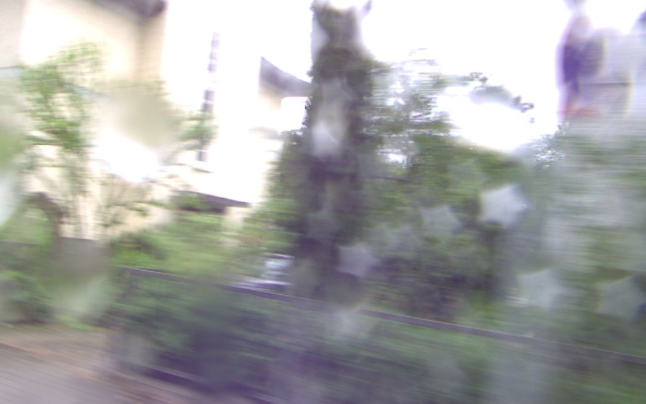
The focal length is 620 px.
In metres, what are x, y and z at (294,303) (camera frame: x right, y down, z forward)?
(-0.27, 0.90, 5.72)

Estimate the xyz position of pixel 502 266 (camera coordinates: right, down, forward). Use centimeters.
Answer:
(390, 137, 1397)

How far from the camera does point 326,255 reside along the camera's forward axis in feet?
19.1

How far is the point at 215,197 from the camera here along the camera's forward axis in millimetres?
16688

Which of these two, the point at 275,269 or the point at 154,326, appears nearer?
the point at 154,326

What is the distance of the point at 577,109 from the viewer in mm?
3657

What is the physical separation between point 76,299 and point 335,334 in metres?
5.48

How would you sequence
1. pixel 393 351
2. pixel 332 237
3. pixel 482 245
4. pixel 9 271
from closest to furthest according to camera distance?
pixel 393 351, pixel 332 237, pixel 9 271, pixel 482 245

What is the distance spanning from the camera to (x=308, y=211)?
5.64 metres

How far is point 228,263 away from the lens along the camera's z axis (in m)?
5.61

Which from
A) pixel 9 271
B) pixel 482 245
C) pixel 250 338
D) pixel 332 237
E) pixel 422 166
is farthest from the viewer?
pixel 482 245

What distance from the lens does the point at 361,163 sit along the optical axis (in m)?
5.79

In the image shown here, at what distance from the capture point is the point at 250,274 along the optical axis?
17.2ft

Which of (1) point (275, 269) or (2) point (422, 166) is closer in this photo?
(1) point (275, 269)

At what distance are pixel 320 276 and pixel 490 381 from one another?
195 cm

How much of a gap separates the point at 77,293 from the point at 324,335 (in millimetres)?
5471

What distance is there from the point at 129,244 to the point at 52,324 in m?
3.69

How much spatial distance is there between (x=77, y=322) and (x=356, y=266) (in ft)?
16.5

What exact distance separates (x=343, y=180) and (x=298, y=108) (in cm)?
84

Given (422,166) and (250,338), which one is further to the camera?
(422,166)

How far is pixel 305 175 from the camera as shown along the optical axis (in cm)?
561

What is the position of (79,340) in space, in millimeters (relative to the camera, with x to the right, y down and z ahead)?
(-3214, 1754, 7887)

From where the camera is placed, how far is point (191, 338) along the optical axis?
5.09 metres
